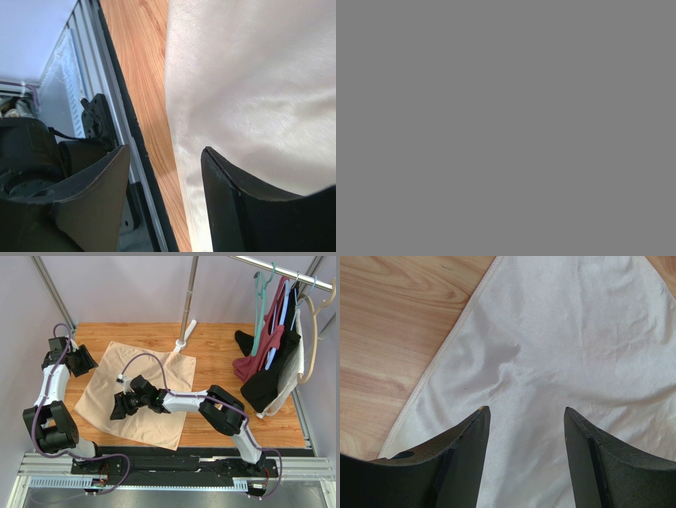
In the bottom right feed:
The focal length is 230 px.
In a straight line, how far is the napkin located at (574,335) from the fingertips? From the end effector fingertips to the napkin located at (574,335) it is 19.2 centimetres.
